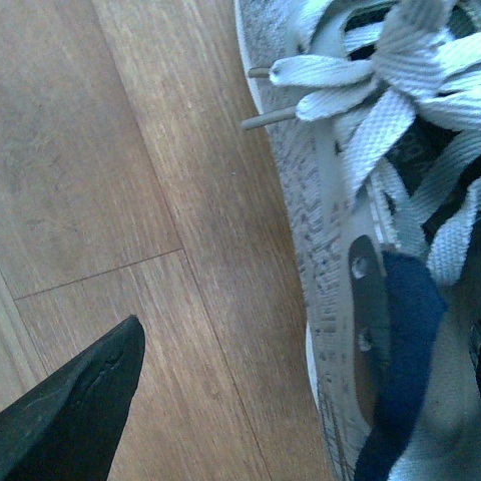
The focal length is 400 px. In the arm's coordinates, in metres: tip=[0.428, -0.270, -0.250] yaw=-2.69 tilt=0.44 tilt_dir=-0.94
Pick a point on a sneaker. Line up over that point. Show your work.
Sneaker: pixel (435, 200)
Going straight down, the gripper lands at: (301, 319)
Gap right in the picture ≈ 0.029 m
Gap up in the picture ≈ 0.033 m
Picture right, in the arm's axes = (cos(yaw), sin(yaw)) = (cos(-2.69), sin(-2.69)) = (-0.900, -0.436)
Picture up, in the arm's axes = (-sin(yaw), cos(yaw)) = (0.436, -0.900)
Move = gap right × picture right + gap up × picture up = 0.029 × (-0.900, -0.436) + 0.033 × (0.436, -0.900) = (-0.012, -0.042) m
Goal = tip + move = (0.428, -0.270) + (-0.012, -0.042) = (0.416, -0.312) m
Distance to move = √((-0.012)² + (-0.042)²) = 0.044 m
Lined up to begin with (within 0.02 m)? 0.044 ≥ 0.02, so no
